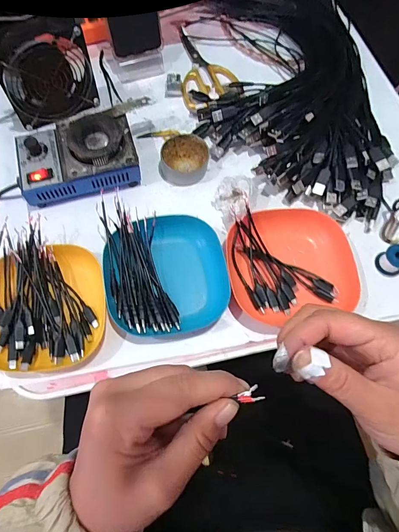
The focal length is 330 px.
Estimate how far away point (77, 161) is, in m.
0.401
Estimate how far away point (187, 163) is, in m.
0.437
